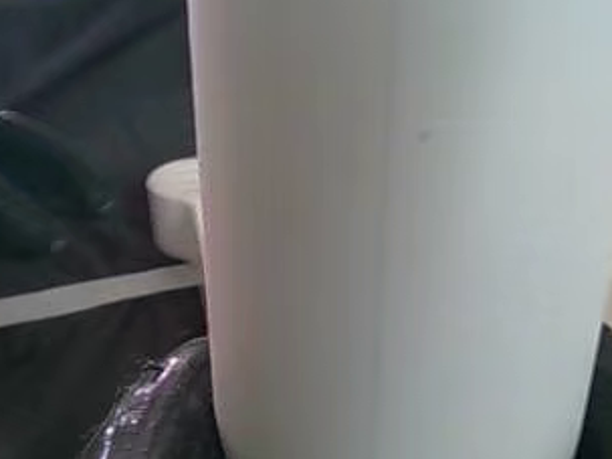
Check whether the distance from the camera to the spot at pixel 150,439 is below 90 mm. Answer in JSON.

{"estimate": true}

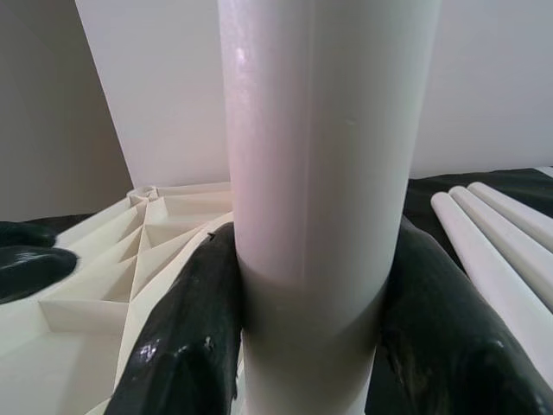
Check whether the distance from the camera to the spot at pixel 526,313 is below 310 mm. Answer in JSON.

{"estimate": true}

